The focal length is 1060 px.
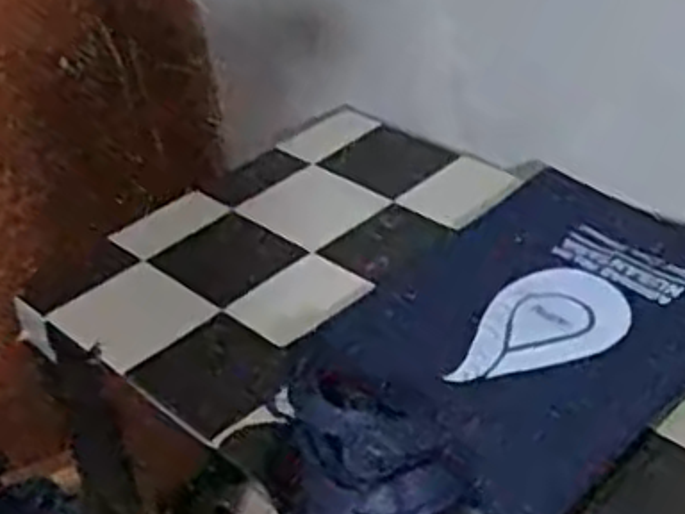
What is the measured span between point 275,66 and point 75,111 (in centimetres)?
59.1

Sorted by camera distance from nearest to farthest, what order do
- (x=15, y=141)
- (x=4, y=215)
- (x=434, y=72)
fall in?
(x=15, y=141), (x=4, y=215), (x=434, y=72)

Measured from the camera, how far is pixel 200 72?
4.149 ft

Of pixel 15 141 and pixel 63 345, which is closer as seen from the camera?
pixel 15 141

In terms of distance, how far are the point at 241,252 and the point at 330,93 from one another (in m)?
0.410

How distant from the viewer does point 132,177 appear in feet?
3.968

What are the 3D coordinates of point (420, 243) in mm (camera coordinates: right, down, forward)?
(85, -15, 1161)

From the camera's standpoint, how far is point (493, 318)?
1.026 meters

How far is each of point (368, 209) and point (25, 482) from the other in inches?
20.42

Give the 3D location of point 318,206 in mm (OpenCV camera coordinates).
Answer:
(-29, -62, 1290)

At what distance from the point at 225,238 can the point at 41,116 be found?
341 millimetres

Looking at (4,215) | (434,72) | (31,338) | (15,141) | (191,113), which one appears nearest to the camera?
(15,141)

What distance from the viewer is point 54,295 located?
1.200 m

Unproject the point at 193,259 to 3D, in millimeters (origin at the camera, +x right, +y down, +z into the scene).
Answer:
(-175, 3, 1251)

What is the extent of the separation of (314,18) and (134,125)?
47.6 centimetres

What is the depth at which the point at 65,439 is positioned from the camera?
4.097ft

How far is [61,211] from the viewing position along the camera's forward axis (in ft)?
3.682

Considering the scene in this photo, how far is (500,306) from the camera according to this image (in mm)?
1034

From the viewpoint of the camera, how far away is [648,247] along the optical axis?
1.088 m

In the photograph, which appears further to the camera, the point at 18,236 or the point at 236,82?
the point at 236,82

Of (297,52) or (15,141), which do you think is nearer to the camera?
(15,141)

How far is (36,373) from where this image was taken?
1188 mm

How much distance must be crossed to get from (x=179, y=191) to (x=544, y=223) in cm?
45.5
